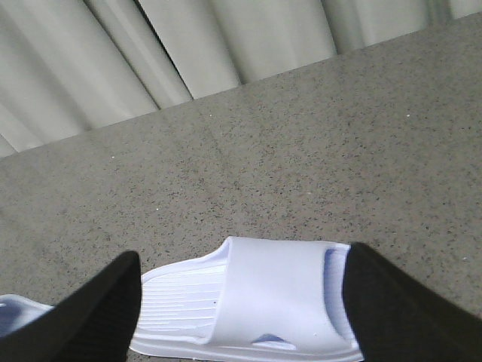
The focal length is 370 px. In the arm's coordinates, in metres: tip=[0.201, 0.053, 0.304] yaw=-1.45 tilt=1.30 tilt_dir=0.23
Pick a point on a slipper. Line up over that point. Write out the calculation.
Slipper: at (256, 294)
Going straight down, the gripper lands: below the picture
Gap right in the picture ~ -0.046 m
Gap up in the picture ~ 0.086 m
Picture right, in the arm's axes = (cos(yaw), sin(yaw)) = (cos(-1.45), sin(-1.45)) = (0.121, -0.993)
Picture up, in the arm's axes = (-sin(yaw), cos(yaw)) = (0.993, 0.121)
Move = gap right * picture right + gap up * picture up = -0.046 * (0.121, -0.993) + 0.086 * (0.993, 0.121) = (0.080, 0.056) m
Target = tip + move = (0.201, 0.053) + (0.080, 0.056) = (0.281, 0.109) m
Length of the move = sqrt(0.080**2 + 0.056**2) = 0.098 m
Lined up before the move (within 0.02 m)? 0.098 >= 0.02, so no
